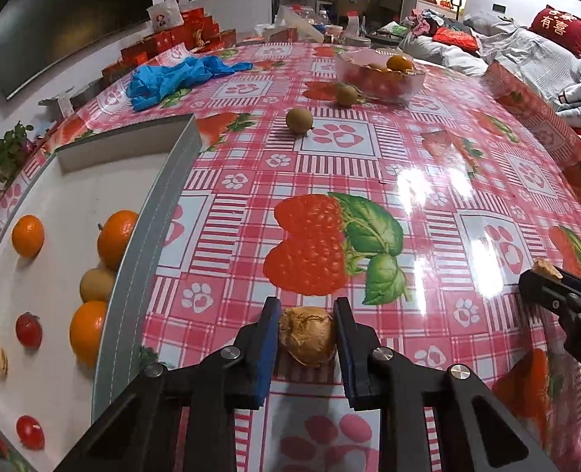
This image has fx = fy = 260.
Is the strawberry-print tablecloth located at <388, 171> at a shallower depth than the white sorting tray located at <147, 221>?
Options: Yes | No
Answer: No
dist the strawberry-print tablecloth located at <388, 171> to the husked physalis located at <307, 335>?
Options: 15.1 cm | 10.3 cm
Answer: 15.1 cm
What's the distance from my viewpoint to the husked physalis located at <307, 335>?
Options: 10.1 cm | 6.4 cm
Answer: 10.1 cm
